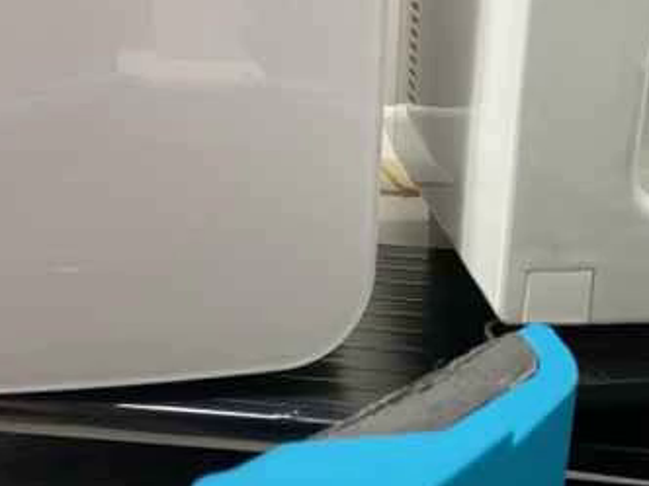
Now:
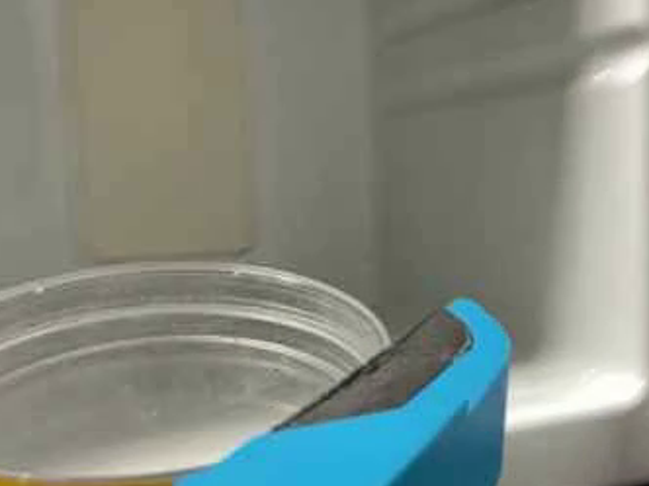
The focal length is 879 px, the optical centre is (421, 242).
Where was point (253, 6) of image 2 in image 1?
out of view
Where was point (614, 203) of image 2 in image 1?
out of view
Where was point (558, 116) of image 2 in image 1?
out of view
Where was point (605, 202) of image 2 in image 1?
out of view
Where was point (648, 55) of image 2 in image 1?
out of view
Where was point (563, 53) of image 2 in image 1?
out of view
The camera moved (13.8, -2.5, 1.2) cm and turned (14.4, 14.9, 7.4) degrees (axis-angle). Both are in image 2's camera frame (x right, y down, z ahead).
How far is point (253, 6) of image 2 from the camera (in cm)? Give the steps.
In image 1: out of view, so can't triangulate
Depth by eye ≈ 47.3 cm
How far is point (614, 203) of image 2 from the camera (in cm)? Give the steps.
In image 1: out of view, so can't triangulate
Depth by eye ≈ 32.8 cm
